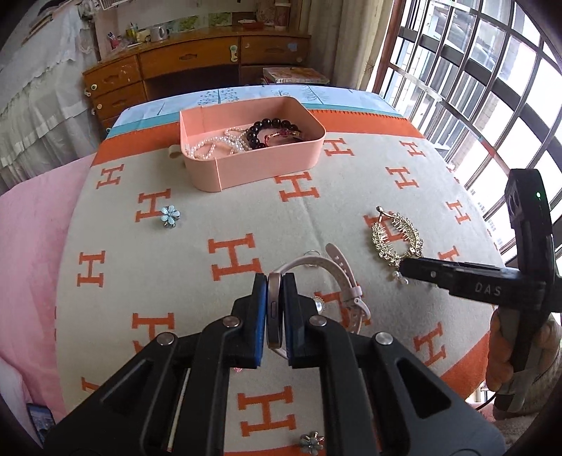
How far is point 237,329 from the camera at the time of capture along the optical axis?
72 mm

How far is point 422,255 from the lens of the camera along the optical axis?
0.21 m

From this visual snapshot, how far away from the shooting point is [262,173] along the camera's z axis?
9.75 inches

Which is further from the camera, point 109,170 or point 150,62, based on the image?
point 150,62

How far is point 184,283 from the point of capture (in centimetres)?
18.1

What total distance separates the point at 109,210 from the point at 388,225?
34.9 cm

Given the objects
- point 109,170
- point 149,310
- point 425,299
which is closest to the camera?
point 149,310

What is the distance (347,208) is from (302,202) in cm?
5.3

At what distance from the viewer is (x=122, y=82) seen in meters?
0.71

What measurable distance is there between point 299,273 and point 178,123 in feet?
1.04

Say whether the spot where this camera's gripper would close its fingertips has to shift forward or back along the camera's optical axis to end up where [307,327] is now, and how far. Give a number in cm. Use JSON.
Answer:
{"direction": "back", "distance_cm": 5.6}

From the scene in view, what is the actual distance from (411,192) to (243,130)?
268 mm

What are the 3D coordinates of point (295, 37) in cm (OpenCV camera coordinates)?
(9.8, -88.3, 76.6)

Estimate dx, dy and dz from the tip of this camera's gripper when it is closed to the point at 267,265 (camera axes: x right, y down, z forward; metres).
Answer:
(-0.007, 0.008, 0.068)

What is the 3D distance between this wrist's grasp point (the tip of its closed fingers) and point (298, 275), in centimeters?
6.9

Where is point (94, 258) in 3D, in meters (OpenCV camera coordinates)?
(-0.210, 0.045, 0.181)

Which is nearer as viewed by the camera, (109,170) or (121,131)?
(109,170)

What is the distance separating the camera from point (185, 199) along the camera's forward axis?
23.4 centimetres

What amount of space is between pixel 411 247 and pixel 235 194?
210 millimetres

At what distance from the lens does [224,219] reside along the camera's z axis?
223 millimetres

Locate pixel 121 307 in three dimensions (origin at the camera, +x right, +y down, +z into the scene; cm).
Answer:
(-15.1, 8.6, 15.9)

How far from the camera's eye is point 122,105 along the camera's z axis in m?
0.81

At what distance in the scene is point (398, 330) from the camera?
0.543ft

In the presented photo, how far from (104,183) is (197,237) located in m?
0.19

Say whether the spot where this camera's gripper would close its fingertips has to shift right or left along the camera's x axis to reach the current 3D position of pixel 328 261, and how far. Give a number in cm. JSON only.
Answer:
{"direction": "right", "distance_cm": 3.4}

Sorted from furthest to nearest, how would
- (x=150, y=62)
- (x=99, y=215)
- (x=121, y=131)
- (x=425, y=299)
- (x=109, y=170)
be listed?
(x=150, y=62) > (x=121, y=131) > (x=109, y=170) > (x=99, y=215) > (x=425, y=299)
